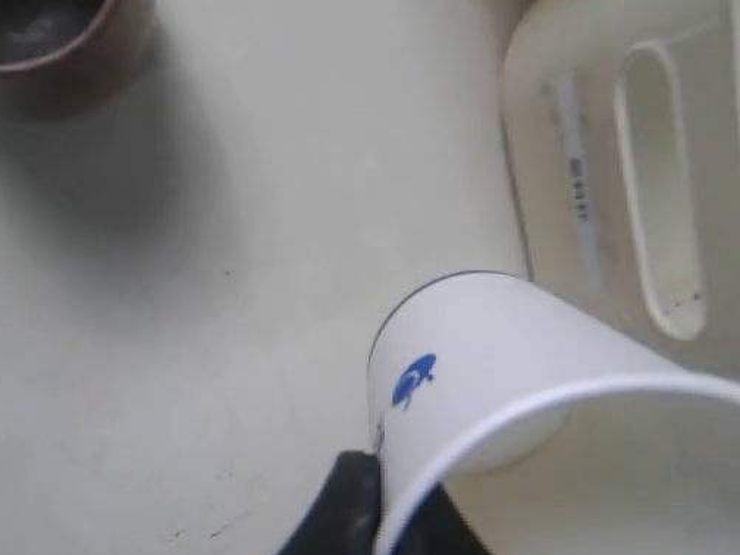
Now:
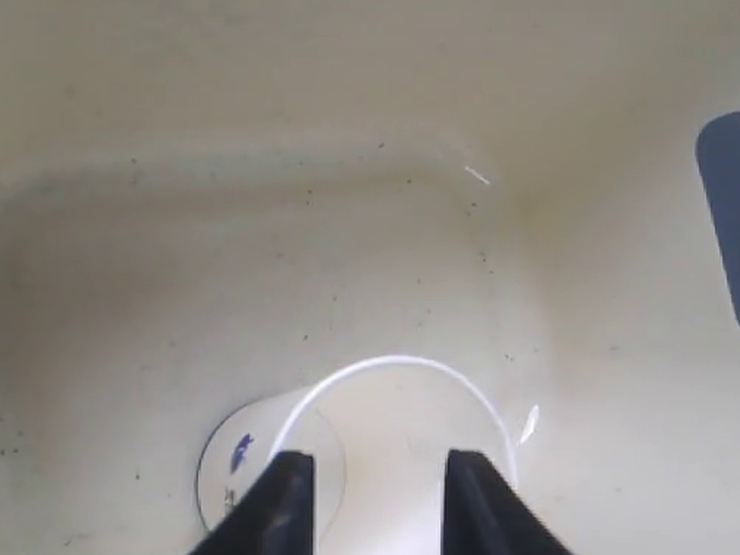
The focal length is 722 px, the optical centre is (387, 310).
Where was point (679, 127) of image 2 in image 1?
out of view
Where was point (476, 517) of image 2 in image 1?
on the gripper
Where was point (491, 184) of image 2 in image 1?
out of view
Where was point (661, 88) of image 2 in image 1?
out of view
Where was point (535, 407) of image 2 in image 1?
out of view
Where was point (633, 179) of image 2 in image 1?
out of view
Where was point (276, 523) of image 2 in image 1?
on the gripper
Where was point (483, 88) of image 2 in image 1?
out of view
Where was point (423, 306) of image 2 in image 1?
out of view
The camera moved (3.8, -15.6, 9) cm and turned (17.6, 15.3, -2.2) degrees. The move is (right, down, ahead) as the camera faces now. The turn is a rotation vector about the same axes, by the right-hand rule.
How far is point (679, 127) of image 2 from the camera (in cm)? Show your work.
Same point in image 1: out of view, so can't triangulate
Depth by eye ≈ 25.0 cm
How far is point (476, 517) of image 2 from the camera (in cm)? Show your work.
Same point in image 1: it moves with the camera, so can't triangulate
Depth by eye ≈ 9.4 cm
